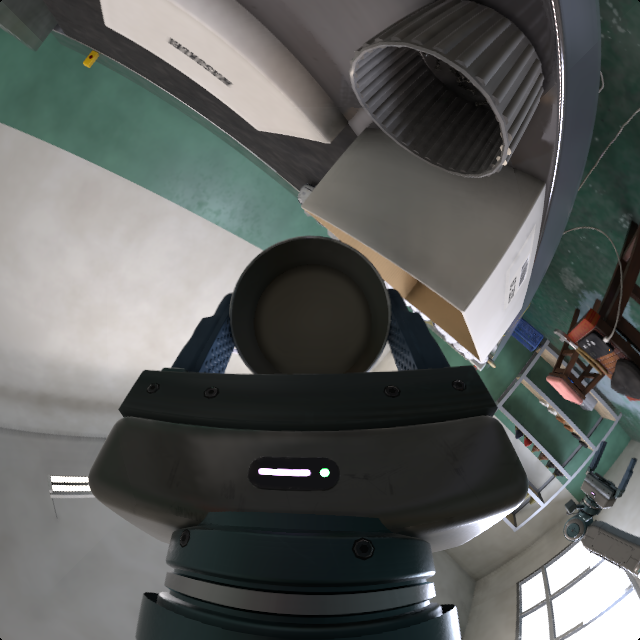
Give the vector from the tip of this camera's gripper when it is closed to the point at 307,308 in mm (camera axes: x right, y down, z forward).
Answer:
(-3, 2, 12)

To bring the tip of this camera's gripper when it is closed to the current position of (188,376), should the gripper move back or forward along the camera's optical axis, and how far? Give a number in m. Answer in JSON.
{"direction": "back", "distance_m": 0.087}

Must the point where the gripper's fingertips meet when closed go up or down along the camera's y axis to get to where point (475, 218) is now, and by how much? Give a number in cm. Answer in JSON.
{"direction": "up", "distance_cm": 5.8}

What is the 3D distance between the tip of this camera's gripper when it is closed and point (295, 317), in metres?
0.017

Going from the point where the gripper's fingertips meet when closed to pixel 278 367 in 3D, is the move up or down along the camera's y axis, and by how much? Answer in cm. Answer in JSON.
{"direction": "down", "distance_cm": 4.0}

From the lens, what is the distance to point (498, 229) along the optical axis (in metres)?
0.141

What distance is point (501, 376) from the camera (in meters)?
2.680

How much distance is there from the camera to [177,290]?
1224mm

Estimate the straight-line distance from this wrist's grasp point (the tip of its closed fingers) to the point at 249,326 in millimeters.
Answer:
41

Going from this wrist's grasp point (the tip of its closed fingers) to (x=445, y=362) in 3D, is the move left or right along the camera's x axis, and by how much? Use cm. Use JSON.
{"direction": "right", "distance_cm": 5.4}

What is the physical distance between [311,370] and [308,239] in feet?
0.264

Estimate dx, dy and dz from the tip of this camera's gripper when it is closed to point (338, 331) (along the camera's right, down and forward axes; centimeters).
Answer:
(1.7, 1.7, 1.0)

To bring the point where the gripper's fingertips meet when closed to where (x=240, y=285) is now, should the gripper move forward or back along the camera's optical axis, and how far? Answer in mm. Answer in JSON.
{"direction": "back", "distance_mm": 23}

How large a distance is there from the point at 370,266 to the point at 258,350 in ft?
0.280

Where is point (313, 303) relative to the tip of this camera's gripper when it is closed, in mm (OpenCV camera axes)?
(1, -1, 12)

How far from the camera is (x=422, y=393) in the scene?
0.226 feet

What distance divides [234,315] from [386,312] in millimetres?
81

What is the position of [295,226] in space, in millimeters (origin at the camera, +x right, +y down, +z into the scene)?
(-135, -514, 1431)

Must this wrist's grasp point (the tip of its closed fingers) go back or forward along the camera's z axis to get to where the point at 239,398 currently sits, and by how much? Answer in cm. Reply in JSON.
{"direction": "back", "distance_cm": 9.4}

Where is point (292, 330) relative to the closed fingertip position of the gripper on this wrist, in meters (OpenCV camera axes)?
(-0.012, 0.016, 0.010)
